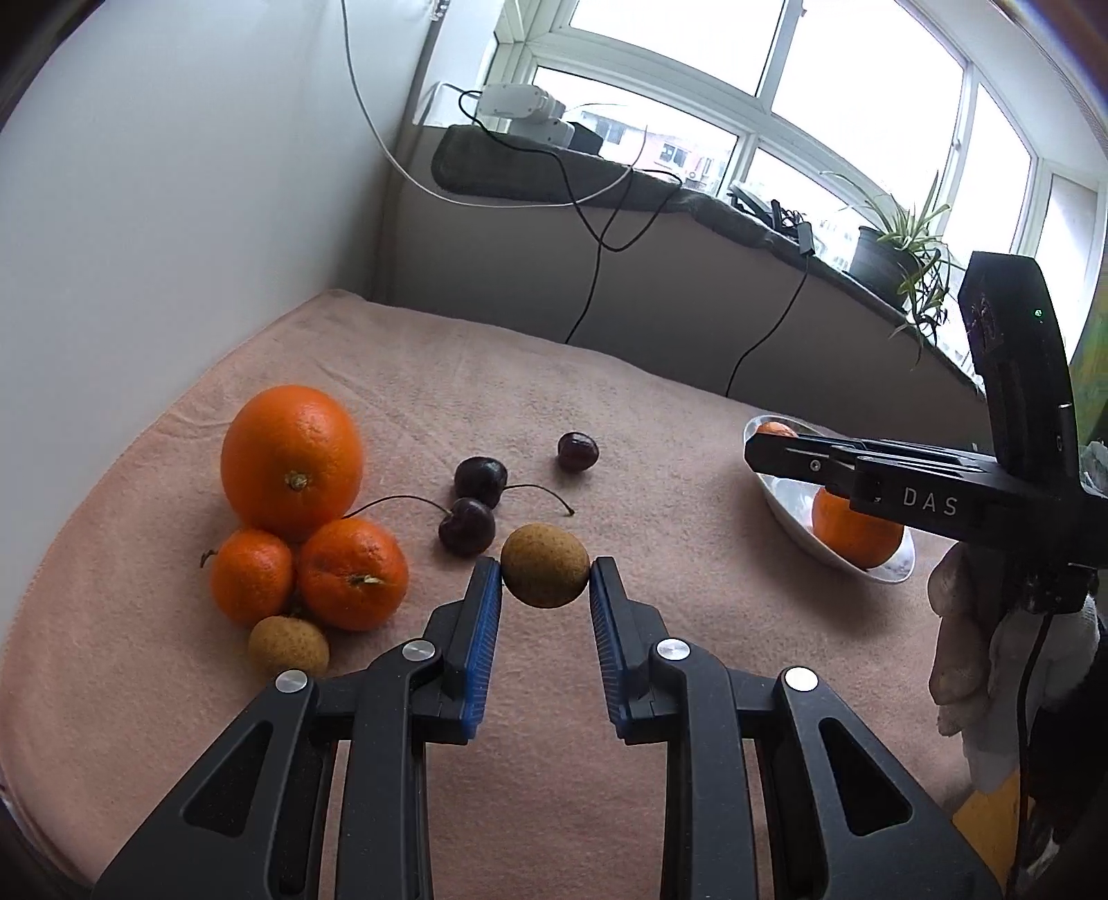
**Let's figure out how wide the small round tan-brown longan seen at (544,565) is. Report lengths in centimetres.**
roughly 2.5 centimetres

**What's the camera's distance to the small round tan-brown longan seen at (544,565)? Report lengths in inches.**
roughly 4.4 inches

